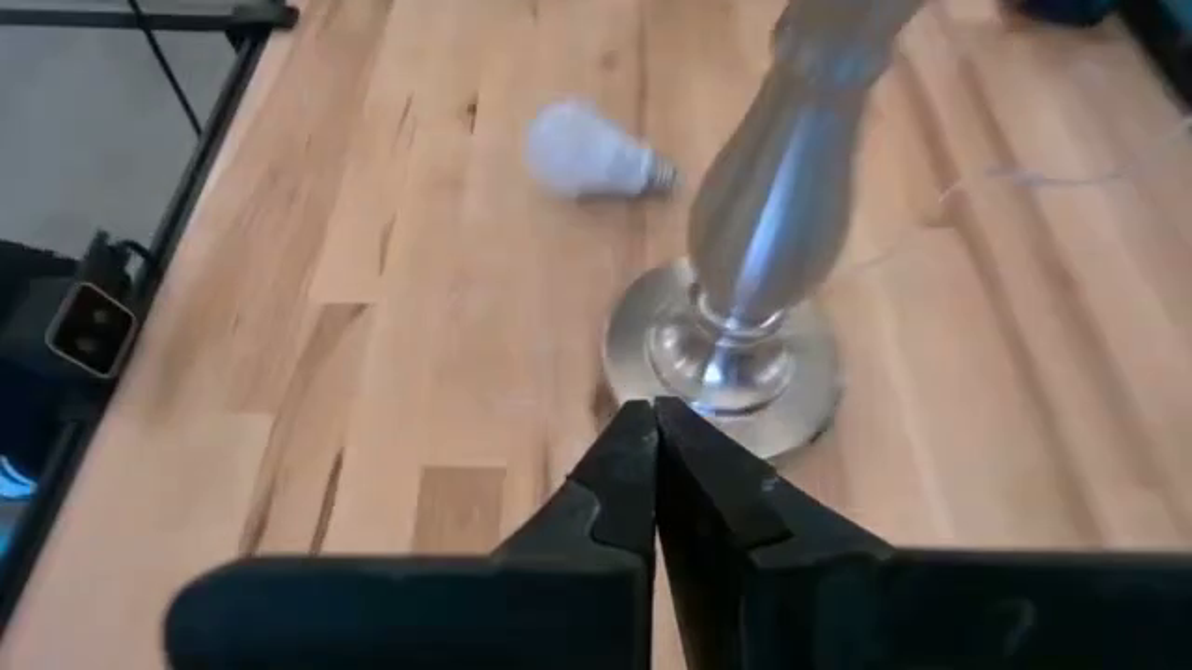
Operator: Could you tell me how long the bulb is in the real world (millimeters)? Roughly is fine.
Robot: 86
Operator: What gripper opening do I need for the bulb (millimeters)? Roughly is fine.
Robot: 55
